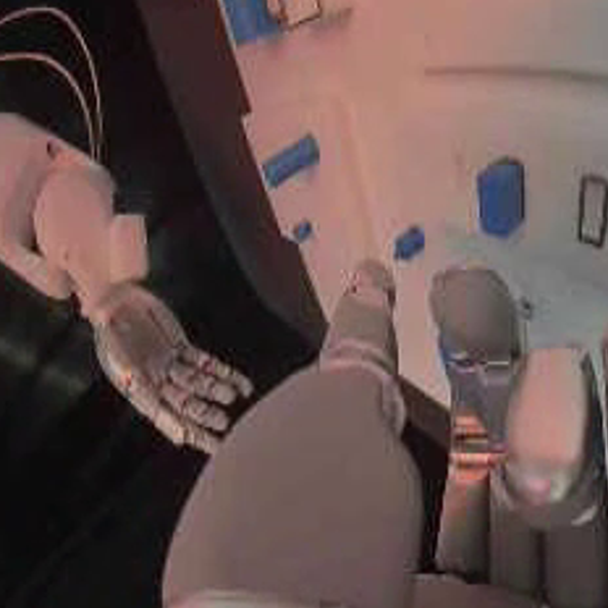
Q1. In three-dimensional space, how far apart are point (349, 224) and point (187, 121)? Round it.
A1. Approx. 0.37 metres

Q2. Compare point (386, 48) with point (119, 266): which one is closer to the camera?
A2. Point (386, 48)

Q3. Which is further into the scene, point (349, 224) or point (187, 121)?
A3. Point (187, 121)

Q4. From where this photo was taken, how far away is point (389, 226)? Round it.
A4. Approx. 0.22 metres

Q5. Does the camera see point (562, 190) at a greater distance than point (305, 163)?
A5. No

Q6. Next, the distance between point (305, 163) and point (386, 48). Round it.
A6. Approx. 0.09 metres

